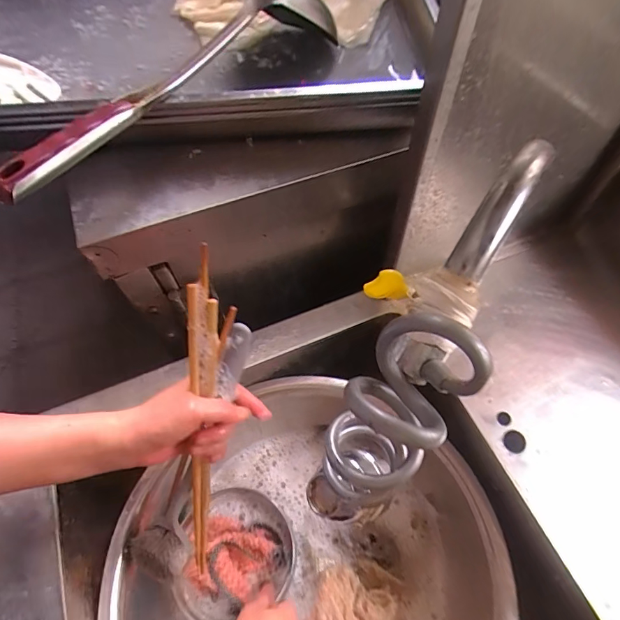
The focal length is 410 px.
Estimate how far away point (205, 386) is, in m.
0.36
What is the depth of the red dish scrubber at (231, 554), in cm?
47.4
